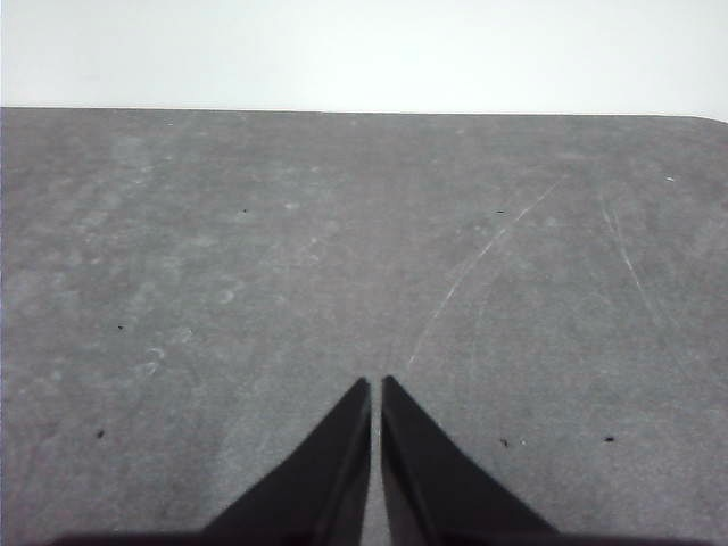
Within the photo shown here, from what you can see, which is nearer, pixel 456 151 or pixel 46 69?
pixel 456 151

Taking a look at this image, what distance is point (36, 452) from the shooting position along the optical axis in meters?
0.24

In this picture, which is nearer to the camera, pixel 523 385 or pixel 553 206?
pixel 523 385

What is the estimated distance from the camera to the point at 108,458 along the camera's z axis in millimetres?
240

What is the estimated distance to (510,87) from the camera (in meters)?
0.68

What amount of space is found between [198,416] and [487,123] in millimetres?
549

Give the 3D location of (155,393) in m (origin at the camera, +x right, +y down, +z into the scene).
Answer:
(-0.116, 0.065, 0.274)

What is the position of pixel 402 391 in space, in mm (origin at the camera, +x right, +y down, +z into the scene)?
(6, 27, 113)

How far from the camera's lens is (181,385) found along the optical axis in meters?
0.28

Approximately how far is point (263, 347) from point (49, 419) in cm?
11.2

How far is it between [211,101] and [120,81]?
0.11m

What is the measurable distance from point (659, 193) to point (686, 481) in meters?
0.35

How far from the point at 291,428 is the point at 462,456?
0.615 ft

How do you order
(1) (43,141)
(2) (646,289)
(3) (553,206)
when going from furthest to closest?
(1) (43,141) > (3) (553,206) > (2) (646,289)

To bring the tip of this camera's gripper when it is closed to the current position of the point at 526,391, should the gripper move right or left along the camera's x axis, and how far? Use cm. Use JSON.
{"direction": "right", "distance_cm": 8.3}

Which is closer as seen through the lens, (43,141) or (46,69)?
(43,141)

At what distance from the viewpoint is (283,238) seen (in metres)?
0.42

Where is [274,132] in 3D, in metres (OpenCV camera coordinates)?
(-0.120, -0.169, 0.624)

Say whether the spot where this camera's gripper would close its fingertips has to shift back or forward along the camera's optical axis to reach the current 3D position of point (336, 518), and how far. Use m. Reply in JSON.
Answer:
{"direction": "back", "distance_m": 0.046}

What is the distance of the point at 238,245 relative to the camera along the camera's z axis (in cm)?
40.3

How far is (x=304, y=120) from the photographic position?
0.67 m

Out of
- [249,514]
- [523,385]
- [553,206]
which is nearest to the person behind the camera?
[249,514]

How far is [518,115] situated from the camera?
0.70 meters

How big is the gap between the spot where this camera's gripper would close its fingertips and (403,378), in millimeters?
169

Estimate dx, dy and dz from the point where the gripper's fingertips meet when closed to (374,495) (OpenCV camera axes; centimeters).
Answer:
(0.0, 7.0, 10.6)

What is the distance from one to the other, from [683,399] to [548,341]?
0.07 m

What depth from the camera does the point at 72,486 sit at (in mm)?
228
